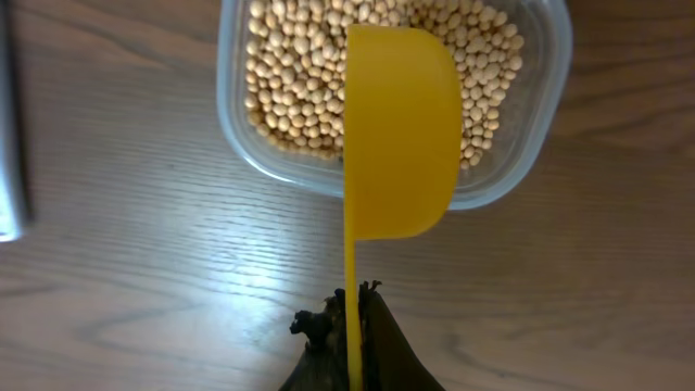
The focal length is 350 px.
1. What's the camera depth reading for the spot at <253, 219>?
Approx. 26.5 centimetres
2. How far from the camera would you say the yellow scoop at <401, 129> is?
Approx. 9.4 centimetres
3. depth from camera for the spot at <668, 187>
Approx. 26.3 centimetres
4. depth from camera for the spot at <270, 239>
Approx. 27.1 centimetres
5. Estimate the distance from the camera to the spot at <493, 261>.
Approx. 28.1 centimetres
6. What is the true 3D distance from the spot at <215, 25> to the yellow scoop at <401, 129>?
Approx. 17.9 centimetres
7. From where this photo was taken, how far away is the spot at <215, 25>?
Approx. 21.8 centimetres
